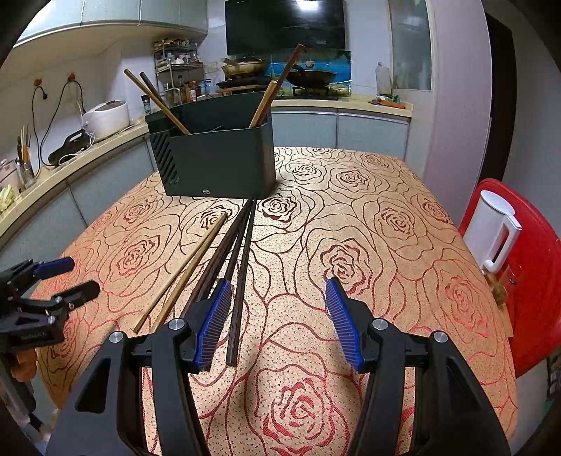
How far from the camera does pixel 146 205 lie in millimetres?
356

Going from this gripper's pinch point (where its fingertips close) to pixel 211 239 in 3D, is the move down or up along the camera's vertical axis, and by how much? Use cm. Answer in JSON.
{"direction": "up", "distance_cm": 2.5}

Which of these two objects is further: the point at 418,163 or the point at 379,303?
the point at 418,163

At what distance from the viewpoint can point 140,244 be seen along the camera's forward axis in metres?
0.263

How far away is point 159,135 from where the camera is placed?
0.982 feet

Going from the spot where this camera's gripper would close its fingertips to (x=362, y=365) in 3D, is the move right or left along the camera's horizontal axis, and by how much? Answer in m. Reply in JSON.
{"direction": "right", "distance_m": 0.028}

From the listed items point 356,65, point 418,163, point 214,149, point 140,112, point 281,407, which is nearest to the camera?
point 281,407

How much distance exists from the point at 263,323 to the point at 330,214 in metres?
0.182

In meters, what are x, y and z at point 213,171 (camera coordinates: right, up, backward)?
(-0.104, 0.093, -0.324)

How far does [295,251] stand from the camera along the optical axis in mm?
240

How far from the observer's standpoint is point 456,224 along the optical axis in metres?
0.815

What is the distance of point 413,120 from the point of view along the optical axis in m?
0.807

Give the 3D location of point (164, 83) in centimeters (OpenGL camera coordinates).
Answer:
(-82.2, 105.4, -112.6)

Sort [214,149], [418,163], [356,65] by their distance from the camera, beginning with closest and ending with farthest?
1. [214,149]
2. [418,163]
3. [356,65]

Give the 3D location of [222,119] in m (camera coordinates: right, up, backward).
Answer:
(-0.090, 0.178, -0.307)

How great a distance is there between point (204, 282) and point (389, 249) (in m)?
0.209

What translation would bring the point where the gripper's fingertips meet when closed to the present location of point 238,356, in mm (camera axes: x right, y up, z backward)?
(-33, -62, -17)

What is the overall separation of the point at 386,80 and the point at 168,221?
1549 mm

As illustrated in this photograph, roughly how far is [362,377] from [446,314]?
0.108 metres

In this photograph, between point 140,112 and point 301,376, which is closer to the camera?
point 301,376

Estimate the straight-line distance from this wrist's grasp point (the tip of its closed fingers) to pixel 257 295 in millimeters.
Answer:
73

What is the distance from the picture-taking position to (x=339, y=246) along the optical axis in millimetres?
243

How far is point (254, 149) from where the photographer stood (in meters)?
0.286

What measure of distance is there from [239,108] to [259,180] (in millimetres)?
120

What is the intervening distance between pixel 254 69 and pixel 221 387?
1.466 meters

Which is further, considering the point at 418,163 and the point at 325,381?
the point at 418,163

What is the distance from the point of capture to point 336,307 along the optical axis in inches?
3.95
